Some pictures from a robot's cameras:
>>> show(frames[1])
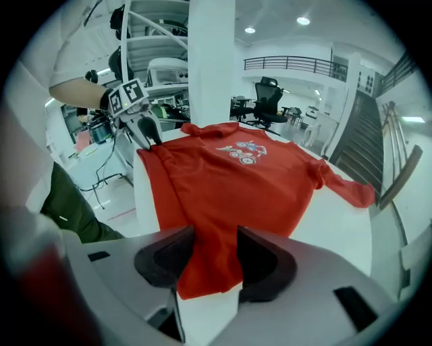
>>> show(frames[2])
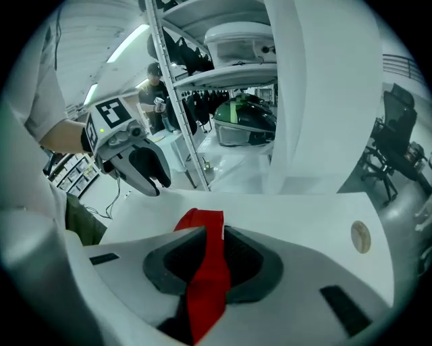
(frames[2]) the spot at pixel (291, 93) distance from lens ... 17.9 centimeters
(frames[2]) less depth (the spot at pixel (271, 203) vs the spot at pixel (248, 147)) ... the spot at pixel (271, 203)
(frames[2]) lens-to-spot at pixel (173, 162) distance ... 93.6 centimeters
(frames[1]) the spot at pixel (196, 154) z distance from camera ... 25.2 centimeters
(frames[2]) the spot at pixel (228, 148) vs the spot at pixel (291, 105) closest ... the spot at pixel (291, 105)
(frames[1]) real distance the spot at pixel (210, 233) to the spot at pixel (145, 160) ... 23.7 centimeters
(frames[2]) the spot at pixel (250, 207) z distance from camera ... 16.0 centimeters
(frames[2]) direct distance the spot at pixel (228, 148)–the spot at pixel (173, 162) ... 58.2 centimeters
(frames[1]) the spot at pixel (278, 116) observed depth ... 146.5 centimeters
